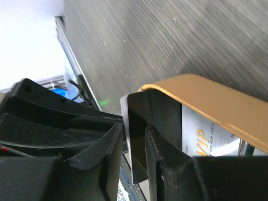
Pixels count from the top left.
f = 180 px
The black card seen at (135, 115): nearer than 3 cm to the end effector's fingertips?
Yes.
